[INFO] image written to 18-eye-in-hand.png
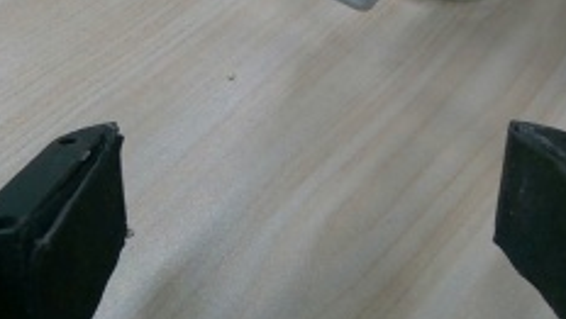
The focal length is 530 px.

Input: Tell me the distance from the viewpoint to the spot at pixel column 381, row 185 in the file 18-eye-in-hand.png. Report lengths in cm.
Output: Approx. 13.7 cm.
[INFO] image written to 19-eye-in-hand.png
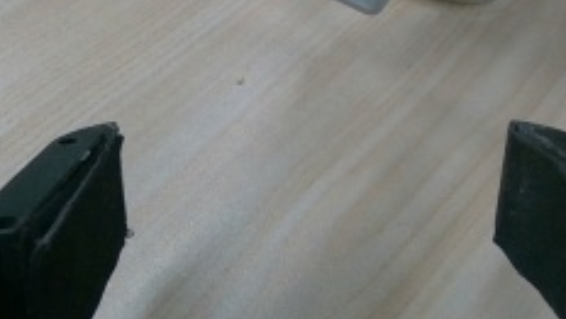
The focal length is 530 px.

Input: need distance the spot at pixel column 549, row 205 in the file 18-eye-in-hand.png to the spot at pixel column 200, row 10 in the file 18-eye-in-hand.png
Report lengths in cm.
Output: Approx. 11.8 cm.
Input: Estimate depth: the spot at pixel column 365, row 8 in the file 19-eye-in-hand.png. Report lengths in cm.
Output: Approx. 13.5 cm.
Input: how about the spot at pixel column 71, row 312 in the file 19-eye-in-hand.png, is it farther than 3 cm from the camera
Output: Yes.
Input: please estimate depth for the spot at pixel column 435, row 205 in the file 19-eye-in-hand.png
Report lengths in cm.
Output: Approx. 13.6 cm.
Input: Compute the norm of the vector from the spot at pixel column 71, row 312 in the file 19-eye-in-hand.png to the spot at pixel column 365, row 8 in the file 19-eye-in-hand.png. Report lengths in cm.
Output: Approx. 10.0 cm.
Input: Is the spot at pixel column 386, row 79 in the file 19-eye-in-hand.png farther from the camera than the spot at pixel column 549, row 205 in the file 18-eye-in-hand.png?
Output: Yes.
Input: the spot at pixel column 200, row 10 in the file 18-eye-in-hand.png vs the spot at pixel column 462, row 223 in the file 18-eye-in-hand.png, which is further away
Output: The spot at pixel column 200, row 10 in the file 18-eye-in-hand.png.
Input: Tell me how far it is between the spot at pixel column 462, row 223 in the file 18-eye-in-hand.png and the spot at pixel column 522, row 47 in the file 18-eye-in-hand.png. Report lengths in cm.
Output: Approx. 6.5 cm.
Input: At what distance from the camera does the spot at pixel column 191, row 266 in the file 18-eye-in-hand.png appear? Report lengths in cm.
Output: Approx. 12.5 cm.
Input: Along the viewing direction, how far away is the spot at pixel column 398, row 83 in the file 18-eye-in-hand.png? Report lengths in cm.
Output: Approx. 15.3 cm.
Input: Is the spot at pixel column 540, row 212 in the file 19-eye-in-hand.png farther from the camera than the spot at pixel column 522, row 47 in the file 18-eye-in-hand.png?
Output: No.
